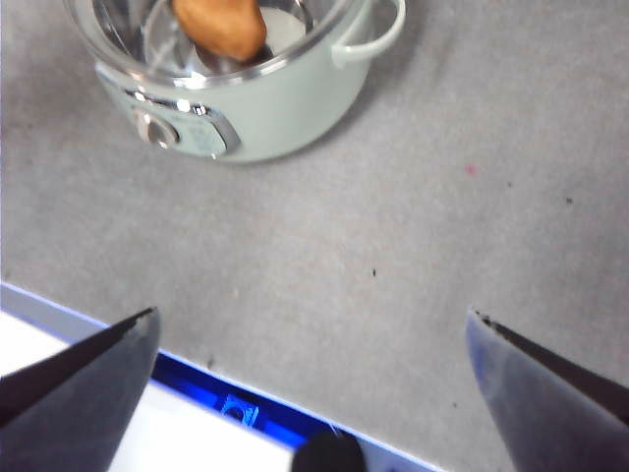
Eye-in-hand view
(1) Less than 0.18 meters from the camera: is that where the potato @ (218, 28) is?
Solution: no
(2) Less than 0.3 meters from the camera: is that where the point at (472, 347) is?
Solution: yes
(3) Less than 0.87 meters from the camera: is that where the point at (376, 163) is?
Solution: yes
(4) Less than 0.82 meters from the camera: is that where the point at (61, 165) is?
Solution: yes
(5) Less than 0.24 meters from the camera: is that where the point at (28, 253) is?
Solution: no
